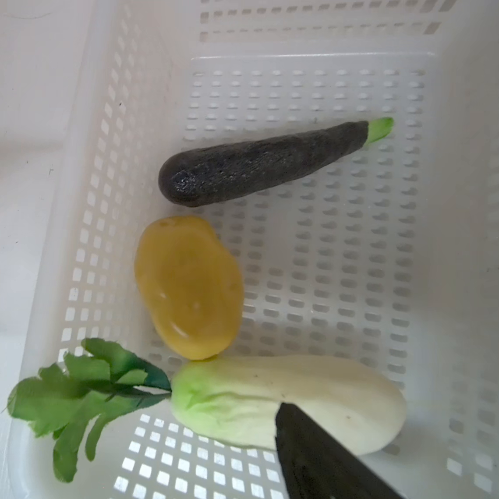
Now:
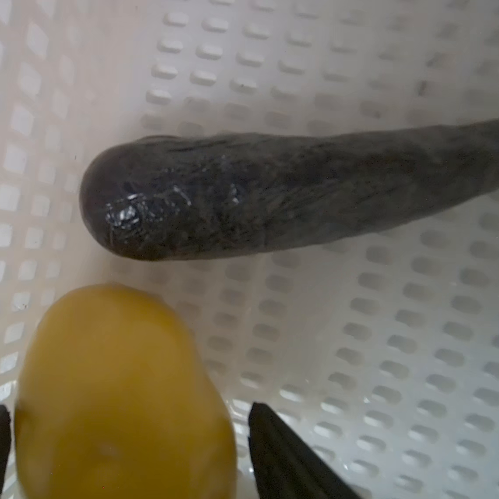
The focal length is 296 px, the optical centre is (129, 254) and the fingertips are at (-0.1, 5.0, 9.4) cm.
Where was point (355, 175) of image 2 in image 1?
[273, 150]
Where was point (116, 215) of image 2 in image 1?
[177, 180]
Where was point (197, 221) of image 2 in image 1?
[212, 176]
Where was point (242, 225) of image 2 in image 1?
[231, 176]
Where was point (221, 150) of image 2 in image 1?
[219, 148]
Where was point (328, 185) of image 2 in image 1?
[263, 155]
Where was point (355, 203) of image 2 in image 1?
[276, 161]
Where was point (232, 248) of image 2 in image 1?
[229, 189]
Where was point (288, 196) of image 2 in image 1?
[248, 162]
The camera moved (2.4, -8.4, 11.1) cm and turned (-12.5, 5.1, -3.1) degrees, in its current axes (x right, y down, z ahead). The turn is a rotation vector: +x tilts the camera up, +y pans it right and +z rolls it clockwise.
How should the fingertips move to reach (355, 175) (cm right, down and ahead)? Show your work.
Same point in image 1: (273, 150)
Lens distortion: small
With the camera's turn undone = (273, 150) rotated by (12.5, -5.1, 3.1) degrees = (262, 85)
Disparity in x = 262 − 355 = -93 px
Pixels from centre = 262 − 129 = 133 px
Depth = (focal length × move right − pixels from centre × move ahead) / disparity = (296 × 2.4 − 133 × 11.1) / (-93) = (710.4 − 1476.3) / (-93) = -765.9 / (-93) = 8.2 cm
Right of the camera = (x − centre x) × depth / focal length = (355 − 129) × 8.2 / 296 = 6.3 cm
Down from the camera = (y − centre y) × depth / focal length = (175 − 254) × 8.2 / 296 = -2.2 cm
Offset = (right, down, depth) − fingertips = (6.3, -2.2, 8.2) − (-0.1, 5.0, 9.4) = (6.4, -7.2, -1.2) cm
Is that point where the fingertips would close? no
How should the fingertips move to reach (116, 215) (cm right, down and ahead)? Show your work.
Same point in image 1: (177, 180)
Lens distortion: small
With the camera's turn undone = (177, 180) rotated by (12.5, -5.1, 3.1) degrees = (159, 110)
Disparity in y = 110 − 215 = -105 px
Pixels from centre = 110 − 254 = -144 px
Depth = (focal length × move down − pixels from centre × move ahead) / disparity = (296 × (-8.4) − (-144) × 11.1) / (-105) = (-2486.4 − (-1598.4)) / (-105) = -888 / (-105) = 8.5 cm
Right of the camera = (x − centre x) × depth / focal length = (116 − 129) × 8.5 / 296 = -0.4 cm
Down from the camera = (y − centre y) × depth / focal length = (215 − 254) × 8.5 / 296 = -1.1 cm
Offset = (right, down, depth) − fingertips = (-0.4, -1.1, 8.5) − (-0.1, 5.0, 9.4) = (-0.3, -6.1, -0.9) cm
Is that point where the fingertips would close? no
